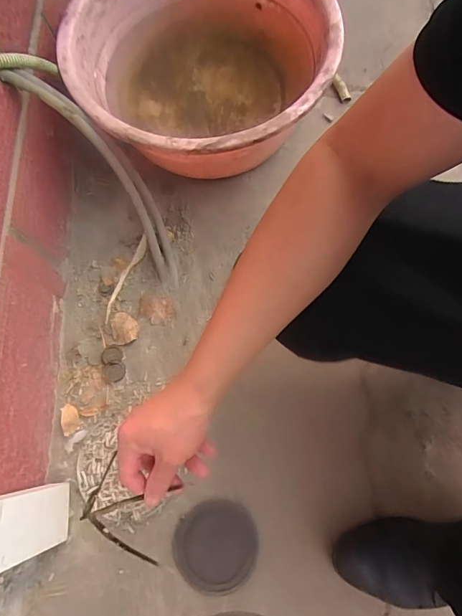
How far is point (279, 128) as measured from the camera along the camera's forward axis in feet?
2.022

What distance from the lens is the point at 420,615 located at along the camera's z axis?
1.907ft

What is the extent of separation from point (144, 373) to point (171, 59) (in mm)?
595

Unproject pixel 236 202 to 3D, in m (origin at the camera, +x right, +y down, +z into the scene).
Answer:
(0.011, -0.204, 0.801)

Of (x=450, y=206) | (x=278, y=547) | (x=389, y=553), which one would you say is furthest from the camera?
(x=278, y=547)

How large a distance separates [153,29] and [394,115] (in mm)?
669

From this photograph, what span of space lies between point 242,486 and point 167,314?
305mm

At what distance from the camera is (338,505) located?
25.41 inches

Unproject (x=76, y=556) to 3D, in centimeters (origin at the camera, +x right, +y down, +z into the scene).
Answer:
(-23.0, 37.0, 64.6)

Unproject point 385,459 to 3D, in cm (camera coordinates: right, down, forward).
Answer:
(24.1, 23.6, 64.8)

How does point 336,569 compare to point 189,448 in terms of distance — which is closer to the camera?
point 189,448

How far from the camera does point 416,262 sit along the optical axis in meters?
0.378

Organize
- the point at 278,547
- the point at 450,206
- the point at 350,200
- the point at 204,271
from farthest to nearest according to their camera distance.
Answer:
the point at 204,271 → the point at 278,547 → the point at 450,206 → the point at 350,200

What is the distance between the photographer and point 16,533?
1.722ft

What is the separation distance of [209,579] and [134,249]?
1.801ft

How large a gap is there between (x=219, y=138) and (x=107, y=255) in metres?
0.310

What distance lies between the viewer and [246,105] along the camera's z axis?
78.7 cm

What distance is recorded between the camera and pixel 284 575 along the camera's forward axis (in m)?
0.623

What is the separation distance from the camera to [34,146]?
670mm

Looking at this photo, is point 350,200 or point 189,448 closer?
point 350,200

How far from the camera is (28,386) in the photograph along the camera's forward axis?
0.633m

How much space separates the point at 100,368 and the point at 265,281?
0.442 meters

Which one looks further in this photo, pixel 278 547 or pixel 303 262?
pixel 278 547
